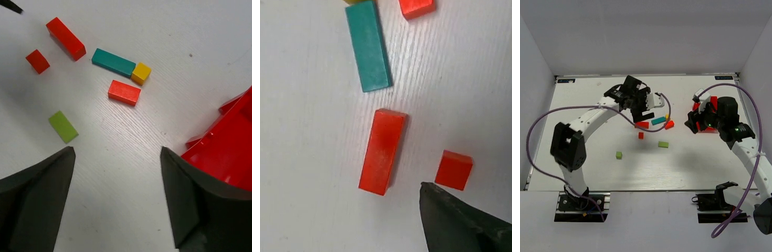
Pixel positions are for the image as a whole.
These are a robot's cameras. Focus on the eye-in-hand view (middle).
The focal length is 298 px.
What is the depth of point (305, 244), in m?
0.343
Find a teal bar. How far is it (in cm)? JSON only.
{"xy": [368, 45], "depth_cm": 26.0}
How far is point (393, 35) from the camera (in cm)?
26.2
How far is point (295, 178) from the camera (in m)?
0.329
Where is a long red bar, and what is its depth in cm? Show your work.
Pixel: (382, 150)
Edge pixels: (370, 191), (393, 110)
Size in the image = √((393 − 370)² + (191 − 110)²) = 84 px
True size ≈ 7.7 cm
Distance from the camera = focal length × true size / size in the image = 298 × 7.7 / 84 = 27.3 cm
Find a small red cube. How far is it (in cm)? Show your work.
Pixel: (454, 169)
Edge pixels: (449, 186), (459, 154)
Size in the image = √((459 − 449)² + (186 − 154)²) = 34 px
True size ≈ 2.9 cm
Distance from the camera = focal length × true size / size in the image = 298 × 2.9 / 34 = 25.4 cm
